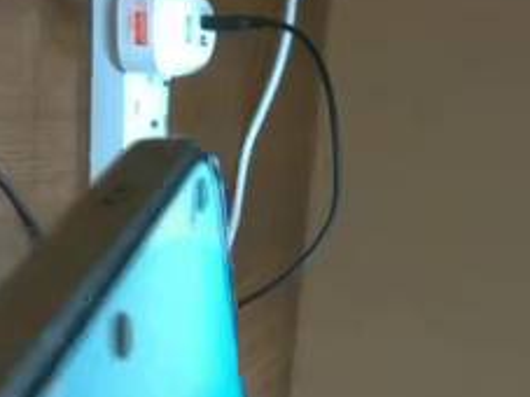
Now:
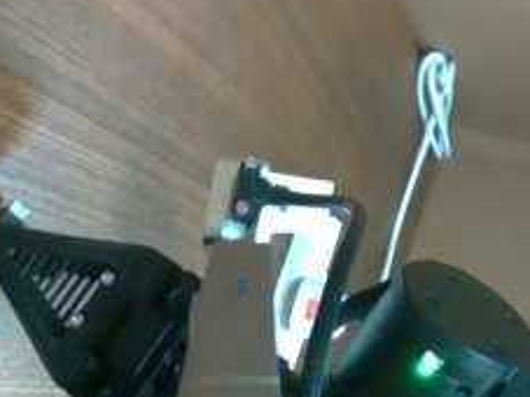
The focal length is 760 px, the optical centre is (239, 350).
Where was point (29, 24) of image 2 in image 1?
out of view
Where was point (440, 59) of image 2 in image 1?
out of view
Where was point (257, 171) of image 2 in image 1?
moved
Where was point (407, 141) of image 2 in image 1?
out of view
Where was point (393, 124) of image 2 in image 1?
out of view
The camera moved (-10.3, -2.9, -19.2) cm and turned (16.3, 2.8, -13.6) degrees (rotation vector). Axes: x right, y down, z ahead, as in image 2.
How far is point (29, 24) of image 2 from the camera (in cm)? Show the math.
In image 1: out of view, so can't triangulate
Depth ≈ 32.1 cm
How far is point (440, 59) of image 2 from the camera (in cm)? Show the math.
In image 1: out of view, so can't triangulate
Depth ≈ 79.9 cm
